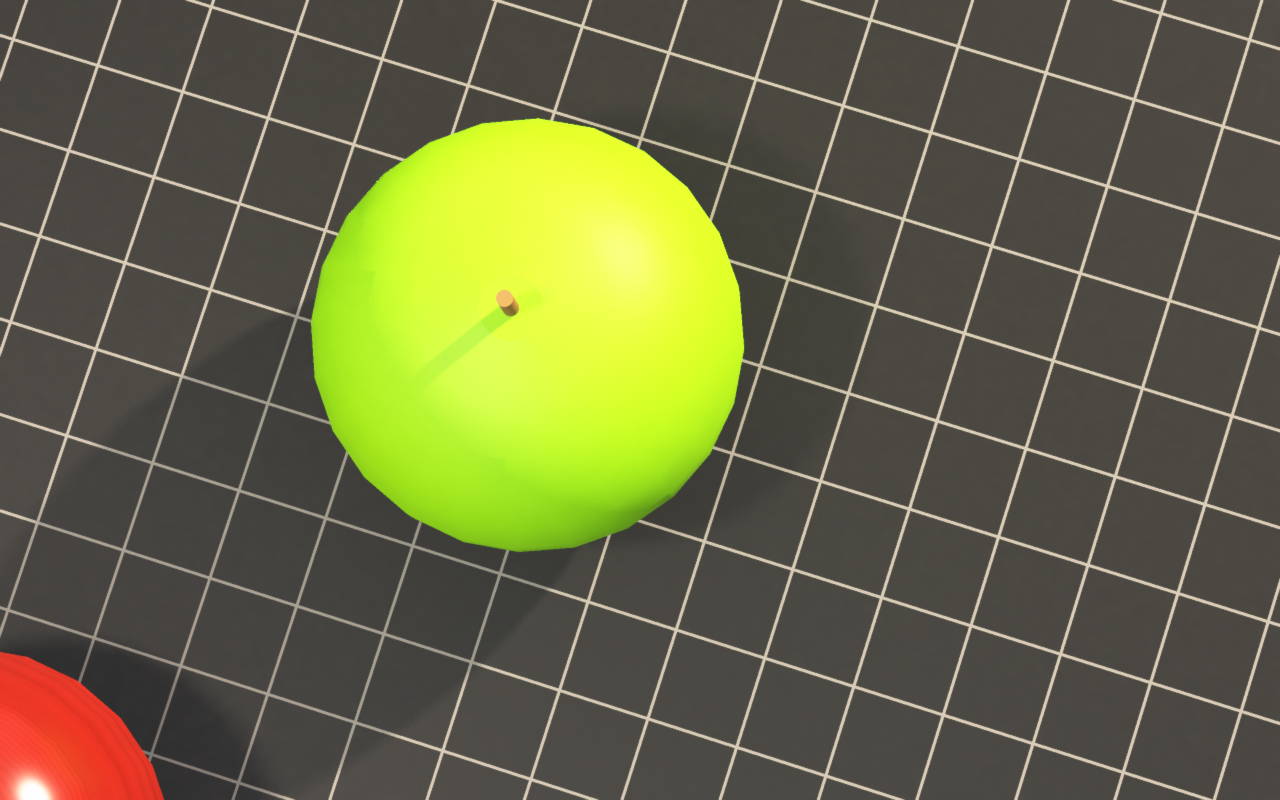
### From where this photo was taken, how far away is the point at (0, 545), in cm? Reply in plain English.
Approximately 56.7 cm.

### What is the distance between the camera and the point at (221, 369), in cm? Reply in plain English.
Its depth is about 56.9 cm.

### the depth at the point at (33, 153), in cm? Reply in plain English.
Its depth is about 57.4 cm.

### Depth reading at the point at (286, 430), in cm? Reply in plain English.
Maybe 56.7 cm.

